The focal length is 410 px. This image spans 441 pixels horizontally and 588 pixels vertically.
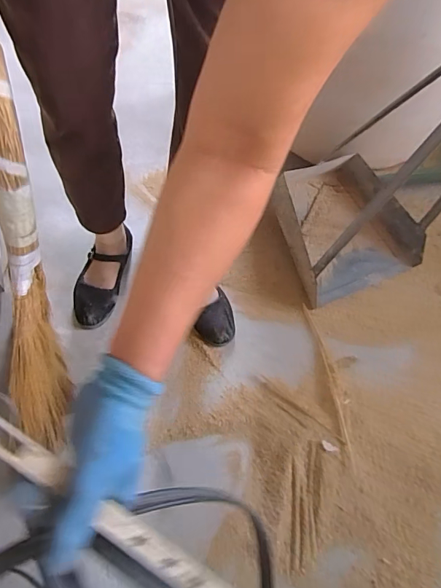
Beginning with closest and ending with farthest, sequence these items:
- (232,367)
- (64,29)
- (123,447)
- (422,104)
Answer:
(123,447) → (64,29) → (232,367) → (422,104)

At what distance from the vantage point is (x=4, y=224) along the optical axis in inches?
21.18

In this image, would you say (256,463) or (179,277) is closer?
(179,277)

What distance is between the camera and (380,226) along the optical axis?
1.021 meters

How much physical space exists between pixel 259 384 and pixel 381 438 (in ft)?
0.779

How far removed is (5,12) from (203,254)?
432 millimetres

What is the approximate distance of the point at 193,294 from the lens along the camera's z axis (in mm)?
314

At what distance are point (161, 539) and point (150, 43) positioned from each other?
1.177 metres

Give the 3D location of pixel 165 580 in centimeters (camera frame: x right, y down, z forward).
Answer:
(-4.2, 21.6, 32.0)

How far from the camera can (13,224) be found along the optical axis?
0.534 metres

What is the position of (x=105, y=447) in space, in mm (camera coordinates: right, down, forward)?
(-82, 109, 292)

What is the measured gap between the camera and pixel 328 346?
87.8 centimetres

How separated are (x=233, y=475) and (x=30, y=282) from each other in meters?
0.472

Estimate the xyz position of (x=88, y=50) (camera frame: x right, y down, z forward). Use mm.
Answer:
(-163, -301, 478)

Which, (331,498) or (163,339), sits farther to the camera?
(331,498)

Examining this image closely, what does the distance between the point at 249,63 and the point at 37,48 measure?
0.352 meters

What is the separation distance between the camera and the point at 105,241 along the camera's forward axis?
83.6cm

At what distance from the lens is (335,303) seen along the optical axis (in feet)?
3.087

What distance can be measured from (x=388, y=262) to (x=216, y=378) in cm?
50.4

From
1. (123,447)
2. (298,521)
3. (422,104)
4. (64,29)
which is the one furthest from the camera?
(422,104)

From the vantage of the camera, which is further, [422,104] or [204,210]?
[422,104]

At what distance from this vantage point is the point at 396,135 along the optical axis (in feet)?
3.457

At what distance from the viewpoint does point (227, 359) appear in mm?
850
